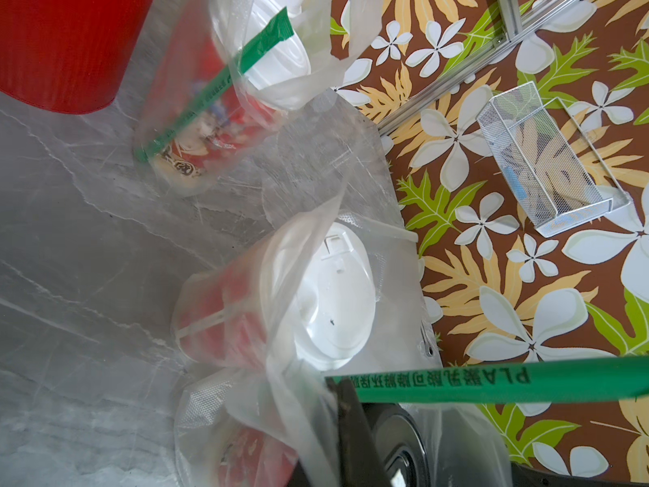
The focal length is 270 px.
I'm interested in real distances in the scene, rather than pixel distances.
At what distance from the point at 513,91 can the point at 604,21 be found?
0.717 feet

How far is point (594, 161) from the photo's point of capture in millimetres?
526

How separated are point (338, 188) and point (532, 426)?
0.619m

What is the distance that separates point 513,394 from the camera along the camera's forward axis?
0.267 feet

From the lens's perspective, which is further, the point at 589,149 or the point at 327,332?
the point at 589,149

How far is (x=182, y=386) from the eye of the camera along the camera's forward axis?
0.254 meters

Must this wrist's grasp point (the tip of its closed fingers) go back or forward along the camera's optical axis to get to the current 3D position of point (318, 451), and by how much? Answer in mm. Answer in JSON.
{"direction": "back", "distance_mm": 30}

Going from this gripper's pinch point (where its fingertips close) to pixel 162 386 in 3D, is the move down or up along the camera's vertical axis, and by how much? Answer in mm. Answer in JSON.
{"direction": "down", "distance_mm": 66}

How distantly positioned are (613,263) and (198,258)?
71.0 cm

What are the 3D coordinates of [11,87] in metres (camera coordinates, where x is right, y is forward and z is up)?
(-0.247, 0.226, 0.116)

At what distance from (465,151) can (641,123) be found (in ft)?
1.031

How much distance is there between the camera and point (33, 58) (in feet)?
0.681

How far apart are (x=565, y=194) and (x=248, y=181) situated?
2.090 ft

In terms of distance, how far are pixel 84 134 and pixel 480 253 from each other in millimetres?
735

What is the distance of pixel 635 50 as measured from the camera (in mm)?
502

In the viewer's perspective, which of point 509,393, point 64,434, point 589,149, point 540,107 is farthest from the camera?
point 540,107

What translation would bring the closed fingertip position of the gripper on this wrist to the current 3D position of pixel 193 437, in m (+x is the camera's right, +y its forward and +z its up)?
(-0.116, 0.145, -0.106)

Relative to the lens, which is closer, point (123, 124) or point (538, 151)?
point (123, 124)

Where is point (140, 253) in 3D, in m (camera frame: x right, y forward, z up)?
(-0.171, 0.263, -0.009)

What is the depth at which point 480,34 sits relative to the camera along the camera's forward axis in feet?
2.115

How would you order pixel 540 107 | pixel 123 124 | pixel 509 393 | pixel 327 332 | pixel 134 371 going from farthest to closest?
pixel 540 107, pixel 123 124, pixel 134 371, pixel 327 332, pixel 509 393

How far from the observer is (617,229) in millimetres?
494

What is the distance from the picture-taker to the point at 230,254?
0.331 m

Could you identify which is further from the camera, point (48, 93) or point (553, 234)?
point (553, 234)

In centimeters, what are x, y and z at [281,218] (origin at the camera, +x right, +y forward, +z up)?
(-6.4, 41.2, 3.6)

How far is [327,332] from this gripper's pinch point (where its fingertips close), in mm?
52

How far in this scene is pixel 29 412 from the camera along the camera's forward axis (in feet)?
0.617
